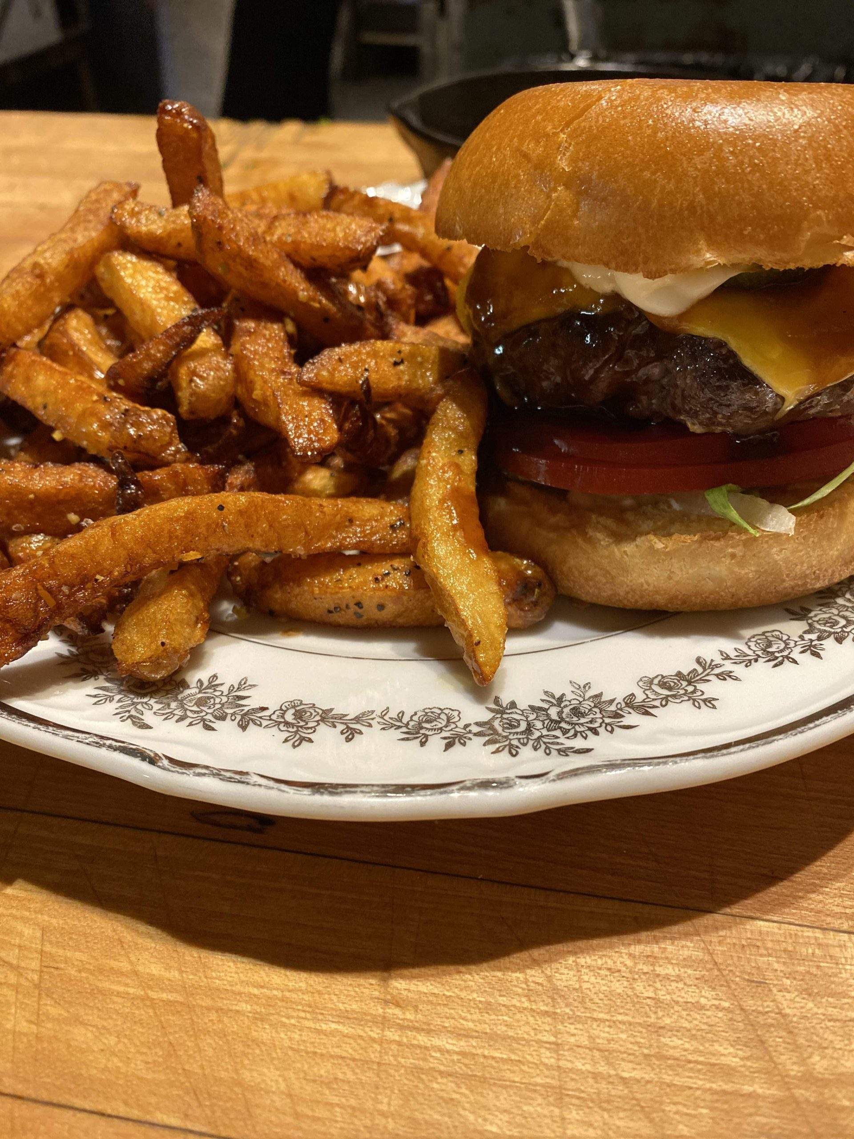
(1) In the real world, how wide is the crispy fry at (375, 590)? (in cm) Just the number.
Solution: 1.6
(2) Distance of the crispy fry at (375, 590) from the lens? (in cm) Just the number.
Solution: 28.1
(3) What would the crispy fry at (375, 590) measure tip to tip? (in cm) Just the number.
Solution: 7.2
